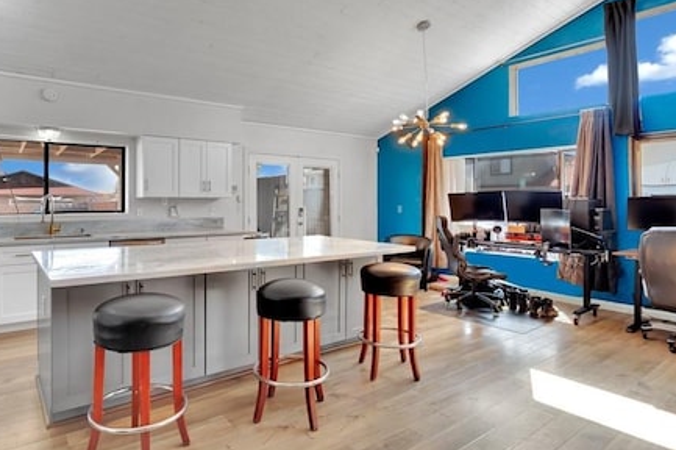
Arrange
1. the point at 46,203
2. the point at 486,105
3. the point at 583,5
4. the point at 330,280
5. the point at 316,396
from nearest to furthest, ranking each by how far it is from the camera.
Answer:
the point at 316,396, the point at 330,280, the point at 46,203, the point at 583,5, the point at 486,105

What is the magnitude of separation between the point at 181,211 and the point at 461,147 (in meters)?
4.31

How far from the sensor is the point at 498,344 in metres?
4.06

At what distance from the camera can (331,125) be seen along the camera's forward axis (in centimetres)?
704

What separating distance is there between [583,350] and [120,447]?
367 cm

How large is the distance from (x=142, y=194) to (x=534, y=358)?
4.24m

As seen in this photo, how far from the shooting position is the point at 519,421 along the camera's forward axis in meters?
2.71

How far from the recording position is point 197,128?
5271 mm

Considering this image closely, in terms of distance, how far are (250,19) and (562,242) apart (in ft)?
13.8

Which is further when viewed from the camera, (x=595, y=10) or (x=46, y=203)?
(x=595, y=10)

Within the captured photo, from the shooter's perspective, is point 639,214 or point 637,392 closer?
point 637,392

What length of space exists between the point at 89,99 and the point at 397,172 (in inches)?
201

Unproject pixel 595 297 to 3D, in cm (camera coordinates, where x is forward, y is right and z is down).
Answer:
(571, 304, 85)

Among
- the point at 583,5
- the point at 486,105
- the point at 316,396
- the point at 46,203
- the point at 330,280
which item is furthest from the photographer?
the point at 486,105

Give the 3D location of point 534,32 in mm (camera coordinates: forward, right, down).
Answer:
(5864, 2525, -2559)

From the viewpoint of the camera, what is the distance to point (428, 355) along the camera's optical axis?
370 cm

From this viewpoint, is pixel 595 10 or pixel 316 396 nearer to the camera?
pixel 316 396

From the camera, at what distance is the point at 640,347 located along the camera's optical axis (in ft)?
13.7

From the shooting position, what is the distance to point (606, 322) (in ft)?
16.2

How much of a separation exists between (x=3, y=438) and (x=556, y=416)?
312cm

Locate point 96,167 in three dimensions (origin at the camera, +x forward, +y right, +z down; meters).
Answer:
(4.69, -2.92, -0.69)

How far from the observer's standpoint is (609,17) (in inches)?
210

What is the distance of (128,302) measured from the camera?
6.57ft
